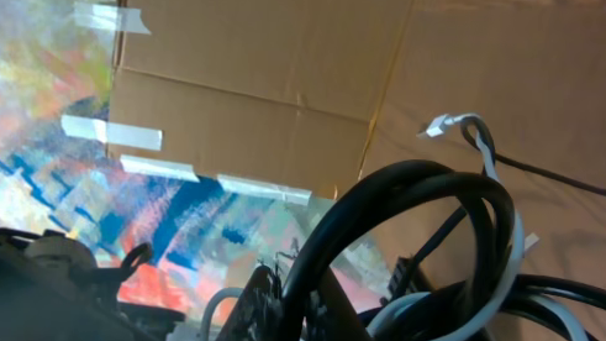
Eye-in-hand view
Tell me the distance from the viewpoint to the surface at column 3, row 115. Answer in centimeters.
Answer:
85.3 cm from the camera.
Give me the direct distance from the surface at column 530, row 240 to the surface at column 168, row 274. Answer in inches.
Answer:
Best guess: 34.4 in.
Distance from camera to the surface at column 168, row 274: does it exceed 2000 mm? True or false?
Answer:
False
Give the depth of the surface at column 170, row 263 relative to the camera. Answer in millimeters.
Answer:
I'd say 1026 mm.
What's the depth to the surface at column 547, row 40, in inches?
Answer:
The depth is 17.1 in.
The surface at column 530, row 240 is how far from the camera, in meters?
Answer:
0.409 m or so.
